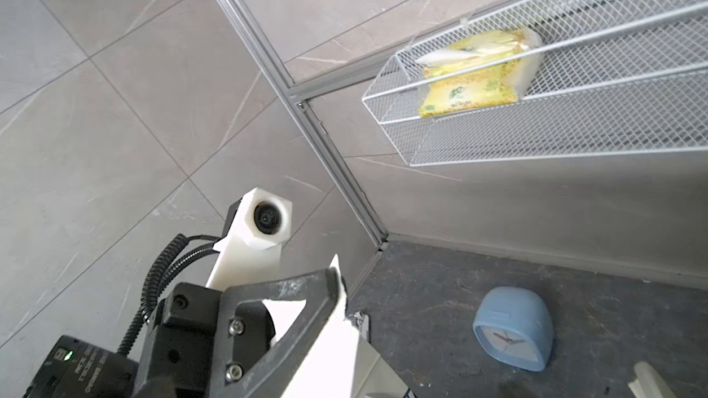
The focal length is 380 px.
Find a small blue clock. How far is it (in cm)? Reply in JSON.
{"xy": [514, 327], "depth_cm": 50.7}
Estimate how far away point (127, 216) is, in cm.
68.1
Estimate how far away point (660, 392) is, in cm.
22.7
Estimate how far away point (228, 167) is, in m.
0.794
